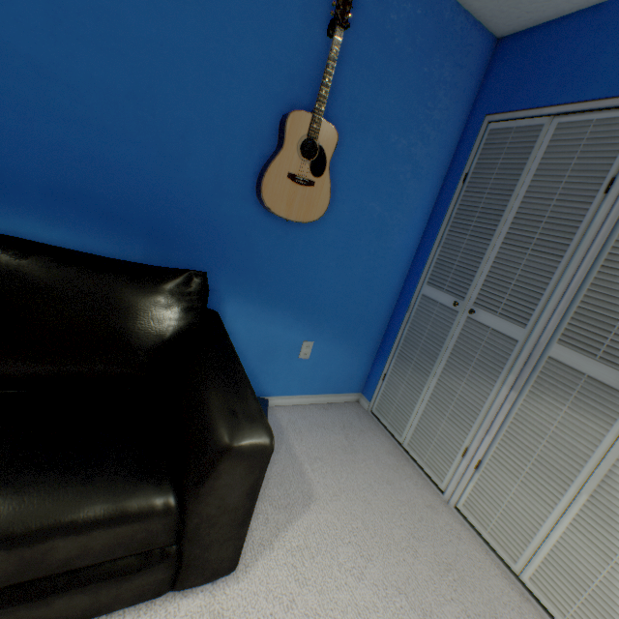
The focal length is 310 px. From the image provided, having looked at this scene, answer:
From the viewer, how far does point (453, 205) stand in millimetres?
1931

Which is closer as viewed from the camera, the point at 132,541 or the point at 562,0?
the point at 132,541

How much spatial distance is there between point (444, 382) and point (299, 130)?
159 centimetres

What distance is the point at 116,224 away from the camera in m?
1.36

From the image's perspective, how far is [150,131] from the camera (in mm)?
1278

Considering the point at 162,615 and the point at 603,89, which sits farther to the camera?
the point at 603,89

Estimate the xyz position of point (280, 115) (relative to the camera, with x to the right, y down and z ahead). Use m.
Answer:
(-0.13, -0.91, 1.46)

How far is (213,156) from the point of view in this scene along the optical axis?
4.62ft

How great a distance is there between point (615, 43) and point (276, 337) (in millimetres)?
2082

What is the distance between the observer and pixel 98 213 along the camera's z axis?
4.31 ft

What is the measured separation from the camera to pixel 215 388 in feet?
3.34

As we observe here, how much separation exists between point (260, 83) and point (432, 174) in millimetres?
1160

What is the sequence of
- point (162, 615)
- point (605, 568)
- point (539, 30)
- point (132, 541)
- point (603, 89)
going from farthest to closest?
point (539, 30) → point (603, 89) → point (605, 568) → point (162, 615) → point (132, 541)

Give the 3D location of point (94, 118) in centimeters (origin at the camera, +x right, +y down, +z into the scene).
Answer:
(-83, -74, 119)

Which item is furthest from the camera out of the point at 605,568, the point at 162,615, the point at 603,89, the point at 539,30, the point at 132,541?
the point at 539,30

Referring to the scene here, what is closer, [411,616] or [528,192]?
[411,616]

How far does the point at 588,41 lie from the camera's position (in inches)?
54.7

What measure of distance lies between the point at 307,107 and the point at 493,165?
1.08m

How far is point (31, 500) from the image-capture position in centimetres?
75

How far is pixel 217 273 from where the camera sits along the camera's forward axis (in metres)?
1.63

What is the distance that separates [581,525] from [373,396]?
1.29 metres

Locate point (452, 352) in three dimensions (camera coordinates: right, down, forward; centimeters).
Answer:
(85, 26, 183)

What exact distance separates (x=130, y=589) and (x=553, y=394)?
1729 millimetres
